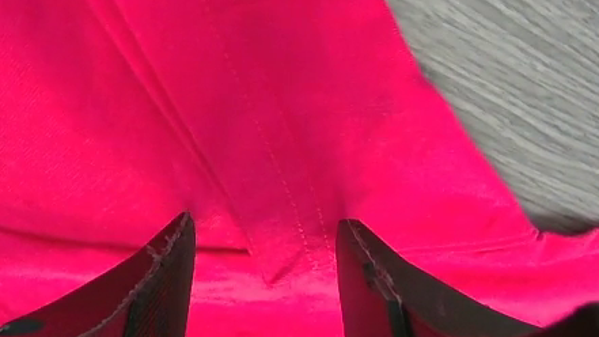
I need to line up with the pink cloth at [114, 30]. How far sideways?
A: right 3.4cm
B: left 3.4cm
B
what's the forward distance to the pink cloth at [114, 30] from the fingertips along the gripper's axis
2.0cm
